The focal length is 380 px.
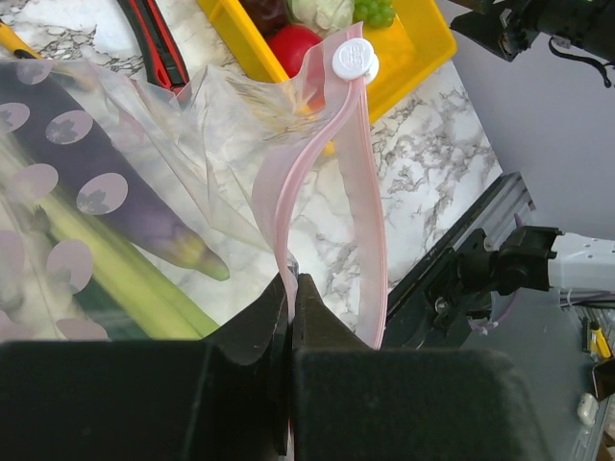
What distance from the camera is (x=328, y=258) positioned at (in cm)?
47.0

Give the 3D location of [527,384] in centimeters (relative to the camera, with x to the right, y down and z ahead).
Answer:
(39.8, 27.4, 68.3)

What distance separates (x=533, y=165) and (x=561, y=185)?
65 millimetres

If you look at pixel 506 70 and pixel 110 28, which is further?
pixel 506 70

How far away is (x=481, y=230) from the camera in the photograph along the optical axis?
26.35 inches

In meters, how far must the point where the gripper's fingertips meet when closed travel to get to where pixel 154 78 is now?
0.312

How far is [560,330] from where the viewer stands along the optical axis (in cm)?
79.0

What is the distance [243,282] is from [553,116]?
0.654 meters

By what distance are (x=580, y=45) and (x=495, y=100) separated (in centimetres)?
41.6

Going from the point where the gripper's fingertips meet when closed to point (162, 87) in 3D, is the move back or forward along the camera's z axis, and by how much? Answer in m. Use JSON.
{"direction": "forward", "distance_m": 0.211}

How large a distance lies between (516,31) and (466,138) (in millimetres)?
338

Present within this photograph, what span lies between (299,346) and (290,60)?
392mm

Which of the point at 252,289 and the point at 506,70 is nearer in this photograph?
the point at 252,289

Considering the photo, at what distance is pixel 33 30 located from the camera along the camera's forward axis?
325mm

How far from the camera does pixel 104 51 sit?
1.167ft

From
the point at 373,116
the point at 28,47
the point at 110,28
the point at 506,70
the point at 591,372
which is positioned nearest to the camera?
the point at 28,47

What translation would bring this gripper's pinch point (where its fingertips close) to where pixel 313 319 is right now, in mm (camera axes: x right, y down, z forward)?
(7, 2, -55)

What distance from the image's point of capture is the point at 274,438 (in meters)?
0.075

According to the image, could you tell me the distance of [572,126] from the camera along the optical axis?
67.5 cm

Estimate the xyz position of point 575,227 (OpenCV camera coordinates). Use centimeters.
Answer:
(54.4, -1.6, 76.4)

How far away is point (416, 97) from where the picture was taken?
2.075ft

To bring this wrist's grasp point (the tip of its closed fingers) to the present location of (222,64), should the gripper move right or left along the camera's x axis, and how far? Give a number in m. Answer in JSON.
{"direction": "left", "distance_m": 0.094}

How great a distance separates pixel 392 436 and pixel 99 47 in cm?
43.1

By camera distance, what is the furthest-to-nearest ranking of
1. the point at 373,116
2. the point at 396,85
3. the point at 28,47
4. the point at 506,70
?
the point at 506,70 > the point at 396,85 > the point at 373,116 > the point at 28,47

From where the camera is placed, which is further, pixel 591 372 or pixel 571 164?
pixel 591 372

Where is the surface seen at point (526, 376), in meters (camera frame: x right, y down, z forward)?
(0.397, 0.261, 0.685)

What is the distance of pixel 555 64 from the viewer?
25.33 inches
